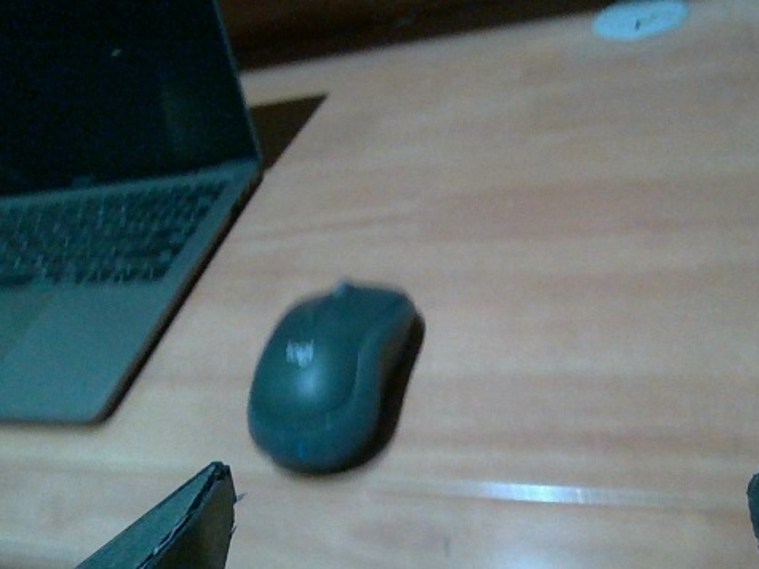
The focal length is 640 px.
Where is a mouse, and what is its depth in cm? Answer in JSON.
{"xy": [329, 376], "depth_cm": 23.7}
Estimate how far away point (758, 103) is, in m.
0.365
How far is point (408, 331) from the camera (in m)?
0.274
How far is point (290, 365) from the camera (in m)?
0.240
